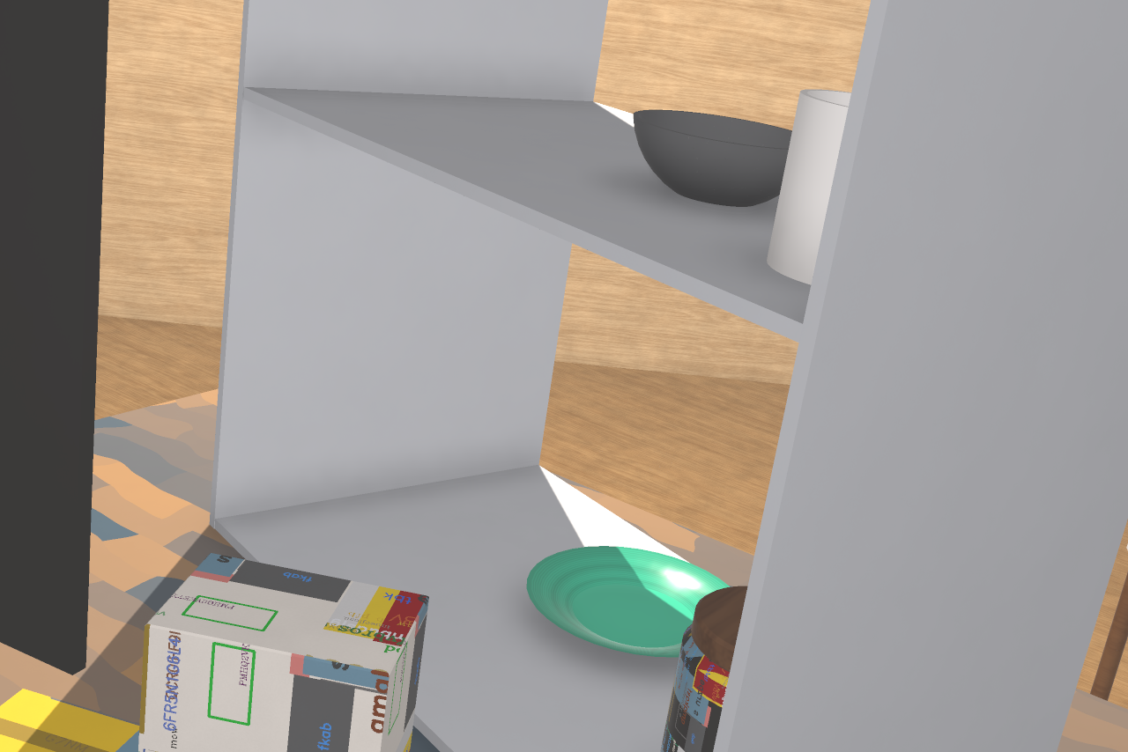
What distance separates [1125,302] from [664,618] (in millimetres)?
396

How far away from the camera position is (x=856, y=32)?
3.768m

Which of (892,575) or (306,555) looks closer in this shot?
(892,575)

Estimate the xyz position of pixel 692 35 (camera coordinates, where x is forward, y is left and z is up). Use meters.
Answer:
(3.720, -0.350, 0.930)

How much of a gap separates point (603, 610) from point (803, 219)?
16.50 inches

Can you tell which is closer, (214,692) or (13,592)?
(214,692)

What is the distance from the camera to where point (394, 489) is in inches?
42.73

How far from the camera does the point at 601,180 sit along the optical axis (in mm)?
759

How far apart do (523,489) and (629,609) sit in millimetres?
207

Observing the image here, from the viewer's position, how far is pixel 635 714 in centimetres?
82.8

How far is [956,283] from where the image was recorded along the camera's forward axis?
574mm

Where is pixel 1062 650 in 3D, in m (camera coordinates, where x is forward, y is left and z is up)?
(0.760, -0.278, -0.153)

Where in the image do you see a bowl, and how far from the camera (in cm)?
[711,158], 70.9 cm

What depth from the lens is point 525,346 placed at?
3.673 ft

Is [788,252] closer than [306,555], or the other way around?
[788,252]

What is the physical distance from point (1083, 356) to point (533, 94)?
1.669 feet

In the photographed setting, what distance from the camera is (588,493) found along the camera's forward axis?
3.782 feet

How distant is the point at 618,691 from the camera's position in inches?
33.43
